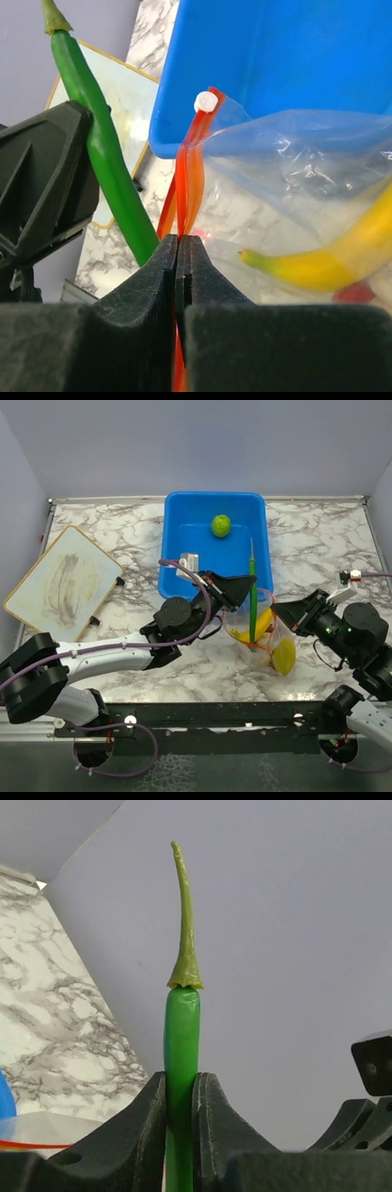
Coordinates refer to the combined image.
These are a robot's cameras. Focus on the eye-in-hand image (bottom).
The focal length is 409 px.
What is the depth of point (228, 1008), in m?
0.694
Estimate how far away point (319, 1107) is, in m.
0.647
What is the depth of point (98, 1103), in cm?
55.9
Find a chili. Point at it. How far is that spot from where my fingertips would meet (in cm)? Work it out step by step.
Where the fingertips would meet: at (182, 1081), depth ≈ 14.9 cm
Chili: at (182, 1016), depth ≈ 13.9 cm
Ahead = object depth - fingertip depth = 13.9 - 14.9 = -1.0 cm
Right of the fingertips ≈ 0.1 cm
Down from the fingertips ≈ -2.3 cm
Total distance = √(ahead² + right² + down²) = √((-1.0)² + 0.1² + (-2.3)²) = 2.5 cm
